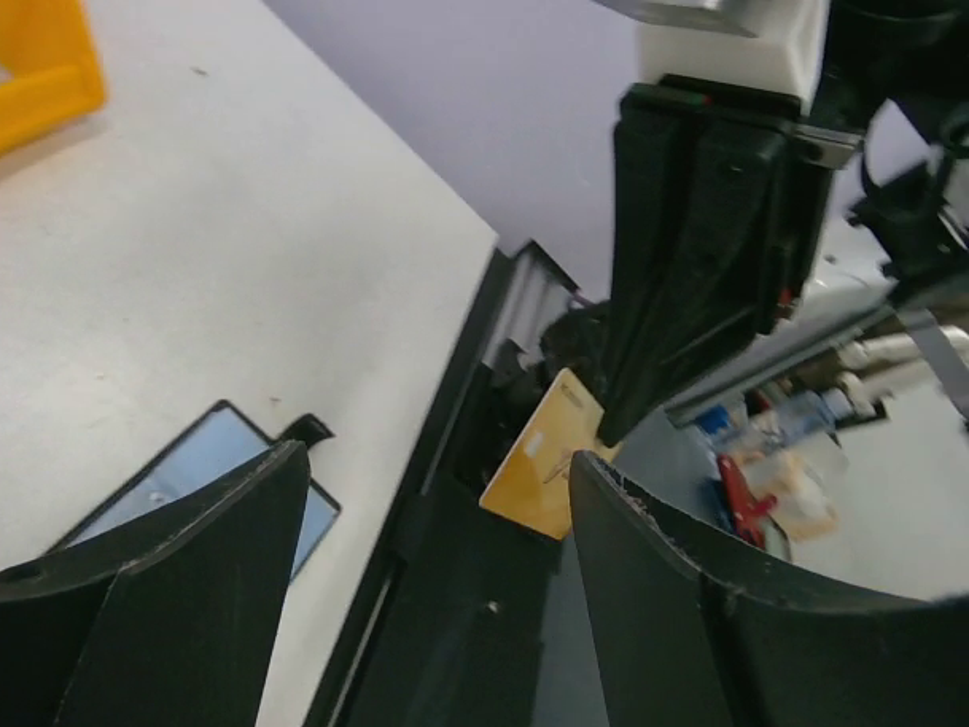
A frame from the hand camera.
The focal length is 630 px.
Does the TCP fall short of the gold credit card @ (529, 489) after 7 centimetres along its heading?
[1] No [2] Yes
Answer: 1
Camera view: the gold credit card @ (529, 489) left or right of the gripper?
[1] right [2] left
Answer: 1
